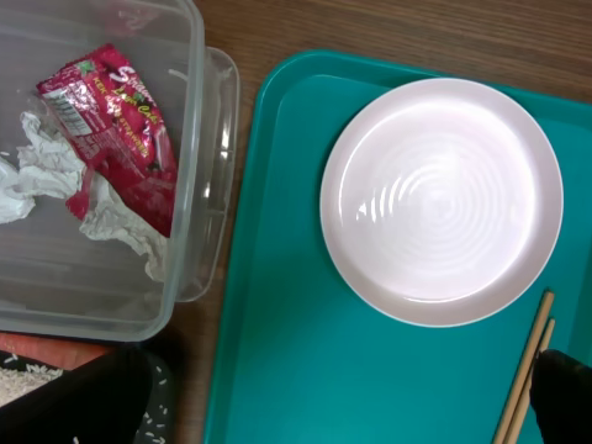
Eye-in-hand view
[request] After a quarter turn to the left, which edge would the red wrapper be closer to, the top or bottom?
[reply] bottom
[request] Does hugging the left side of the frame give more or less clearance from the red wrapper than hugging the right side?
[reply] less
